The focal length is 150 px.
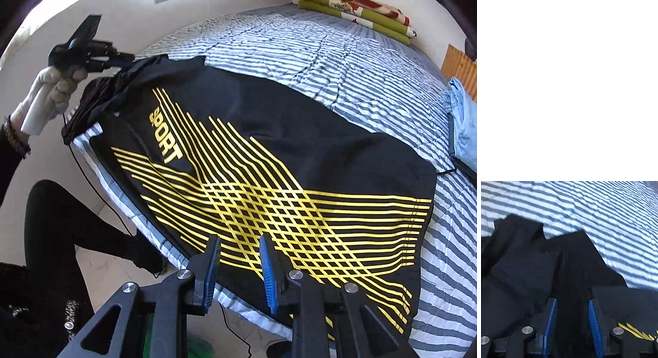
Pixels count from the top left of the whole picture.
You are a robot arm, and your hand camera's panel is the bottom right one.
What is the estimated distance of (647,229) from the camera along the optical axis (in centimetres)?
43.9

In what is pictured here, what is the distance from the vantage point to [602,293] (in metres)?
0.22

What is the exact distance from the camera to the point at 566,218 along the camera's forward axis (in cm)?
29.2

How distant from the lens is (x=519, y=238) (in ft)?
0.59

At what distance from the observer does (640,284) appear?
316 mm

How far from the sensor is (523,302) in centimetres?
14.1

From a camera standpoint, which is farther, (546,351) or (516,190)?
(516,190)

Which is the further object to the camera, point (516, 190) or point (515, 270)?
point (516, 190)

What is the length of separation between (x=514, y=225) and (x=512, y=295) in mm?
98

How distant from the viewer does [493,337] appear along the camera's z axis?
0.381 feet

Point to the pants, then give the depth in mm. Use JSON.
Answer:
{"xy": [500, 282], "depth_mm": 142}

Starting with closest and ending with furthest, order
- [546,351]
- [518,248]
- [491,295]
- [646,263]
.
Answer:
[546,351], [491,295], [518,248], [646,263]

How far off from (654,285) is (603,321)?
0.33 meters

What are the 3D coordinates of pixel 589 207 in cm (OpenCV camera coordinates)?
(4.9, -15.4, 34.0)

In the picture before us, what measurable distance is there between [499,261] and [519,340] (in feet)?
0.37

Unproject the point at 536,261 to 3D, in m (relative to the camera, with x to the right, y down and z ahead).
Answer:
(-0.039, -0.009, 0.169)

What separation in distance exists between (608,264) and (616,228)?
0.404 feet

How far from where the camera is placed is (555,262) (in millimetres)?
182
